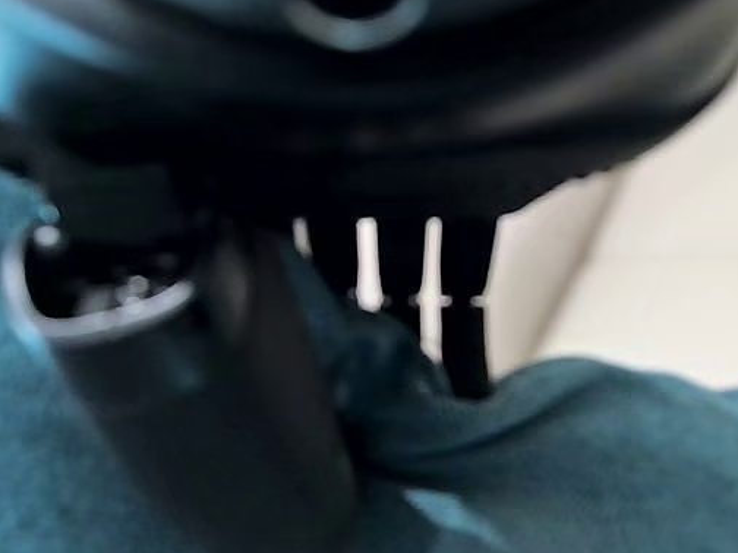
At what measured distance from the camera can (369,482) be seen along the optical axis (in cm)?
8.4

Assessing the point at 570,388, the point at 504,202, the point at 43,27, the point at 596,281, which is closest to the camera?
the point at 43,27

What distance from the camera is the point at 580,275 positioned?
0.51 metres

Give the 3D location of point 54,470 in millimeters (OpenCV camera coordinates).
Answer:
(-47, 29, 67)

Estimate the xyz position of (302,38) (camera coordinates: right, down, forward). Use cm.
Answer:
(-0.7, -2.4, 4.8)

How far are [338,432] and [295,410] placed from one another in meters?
0.01

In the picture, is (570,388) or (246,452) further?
(570,388)

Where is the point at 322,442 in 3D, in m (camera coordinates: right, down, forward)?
(-0.008, 0.027, 0.071)

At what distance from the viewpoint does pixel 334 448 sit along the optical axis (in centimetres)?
7.4

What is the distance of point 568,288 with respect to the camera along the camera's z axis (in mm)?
508

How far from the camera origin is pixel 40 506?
64mm

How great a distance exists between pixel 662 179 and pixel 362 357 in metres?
0.51

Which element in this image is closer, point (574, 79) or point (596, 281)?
point (574, 79)

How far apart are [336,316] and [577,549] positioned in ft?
0.20

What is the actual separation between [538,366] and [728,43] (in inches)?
2.50

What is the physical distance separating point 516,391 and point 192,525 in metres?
0.06

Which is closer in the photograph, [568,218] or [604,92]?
[604,92]

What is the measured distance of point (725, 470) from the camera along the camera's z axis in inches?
3.27

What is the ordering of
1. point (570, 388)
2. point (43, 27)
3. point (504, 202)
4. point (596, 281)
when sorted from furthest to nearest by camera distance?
point (596, 281) → point (570, 388) → point (504, 202) → point (43, 27)

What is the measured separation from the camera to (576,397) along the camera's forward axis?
3.49 inches

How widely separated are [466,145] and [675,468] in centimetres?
7.8

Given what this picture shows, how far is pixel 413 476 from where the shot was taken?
83 mm

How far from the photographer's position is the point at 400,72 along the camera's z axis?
0.162 feet
